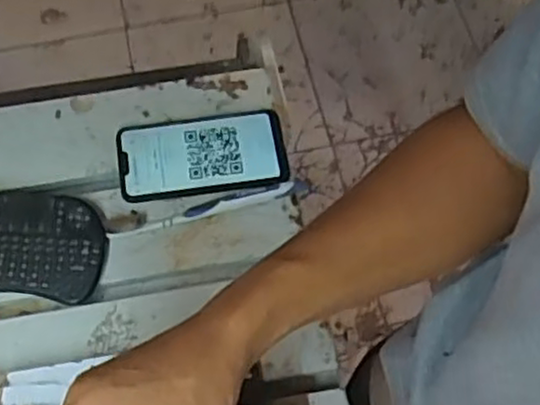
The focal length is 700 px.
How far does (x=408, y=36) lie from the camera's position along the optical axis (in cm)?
164.1

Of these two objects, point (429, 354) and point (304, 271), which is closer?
point (304, 271)

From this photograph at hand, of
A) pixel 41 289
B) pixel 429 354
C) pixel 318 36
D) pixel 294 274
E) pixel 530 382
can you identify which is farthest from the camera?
pixel 318 36

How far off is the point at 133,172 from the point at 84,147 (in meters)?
0.059

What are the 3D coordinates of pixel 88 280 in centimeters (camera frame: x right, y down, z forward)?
(-15.6, 6.7, 59.4)

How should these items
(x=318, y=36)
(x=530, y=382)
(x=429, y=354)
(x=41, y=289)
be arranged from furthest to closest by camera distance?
1. (x=318, y=36)
2. (x=41, y=289)
3. (x=429, y=354)
4. (x=530, y=382)

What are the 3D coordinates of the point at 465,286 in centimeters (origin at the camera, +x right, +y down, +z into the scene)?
(13.0, 5.5, 49.1)

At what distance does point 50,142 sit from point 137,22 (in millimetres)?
1013

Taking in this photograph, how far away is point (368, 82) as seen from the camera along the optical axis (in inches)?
62.59

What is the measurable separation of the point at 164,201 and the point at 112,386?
0.282 meters

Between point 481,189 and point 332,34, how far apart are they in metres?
1.232

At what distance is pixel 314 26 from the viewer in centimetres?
161.4

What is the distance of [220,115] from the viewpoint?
26.11 inches

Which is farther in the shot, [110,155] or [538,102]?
[110,155]

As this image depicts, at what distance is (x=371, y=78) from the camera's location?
159.4cm

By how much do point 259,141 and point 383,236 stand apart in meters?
0.249

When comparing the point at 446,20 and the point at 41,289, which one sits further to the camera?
the point at 446,20

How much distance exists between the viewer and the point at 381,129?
155.4 cm

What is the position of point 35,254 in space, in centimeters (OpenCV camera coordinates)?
(-20.4, 4.5, 59.5)

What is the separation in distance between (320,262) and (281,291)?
30mm

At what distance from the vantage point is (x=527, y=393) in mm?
328

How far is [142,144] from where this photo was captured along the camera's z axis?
0.646m

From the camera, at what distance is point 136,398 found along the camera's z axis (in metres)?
0.367
